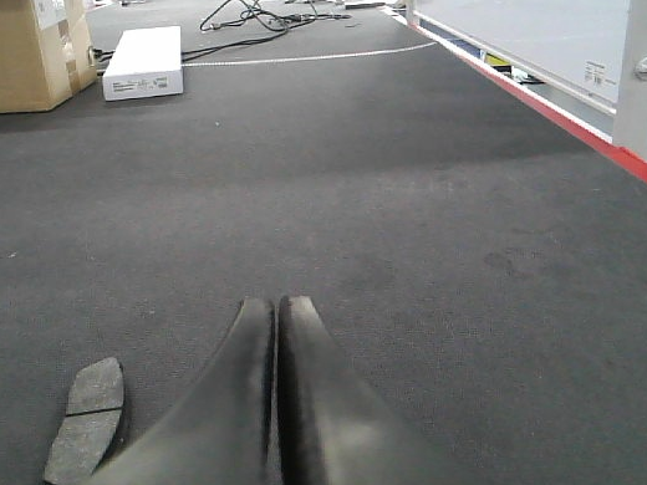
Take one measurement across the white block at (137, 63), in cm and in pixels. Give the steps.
True span ≈ 13.8 cm
Edge pixels: (109, 66), (181, 60)
Span in the image = √((181 − 109)² + (66 − 60)²) = 72 px
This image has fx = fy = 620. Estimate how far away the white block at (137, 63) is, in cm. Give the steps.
Distance = focal length × true span / span in the image = 620 × 13.8 / 72 = 118.8 cm
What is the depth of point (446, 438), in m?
0.337
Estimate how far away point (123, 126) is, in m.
0.963
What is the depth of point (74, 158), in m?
0.831
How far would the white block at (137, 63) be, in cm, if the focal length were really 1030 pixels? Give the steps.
Distance = focal length × true span / span in the image = 1030 × 13.8 / 72 = 197.4 cm
